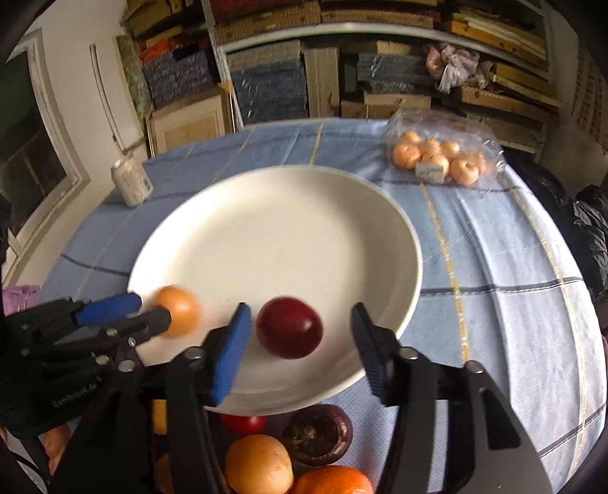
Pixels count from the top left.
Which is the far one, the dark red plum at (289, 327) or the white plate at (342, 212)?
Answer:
The white plate.
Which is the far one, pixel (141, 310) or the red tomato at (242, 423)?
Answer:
Pixel (141, 310).
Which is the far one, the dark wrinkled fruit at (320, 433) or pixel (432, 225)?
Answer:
Pixel (432, 225).
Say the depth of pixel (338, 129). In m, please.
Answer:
About 0.419m.
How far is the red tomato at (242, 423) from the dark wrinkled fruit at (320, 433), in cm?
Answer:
About 4.6cm.
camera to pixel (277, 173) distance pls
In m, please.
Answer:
About 0.271m.
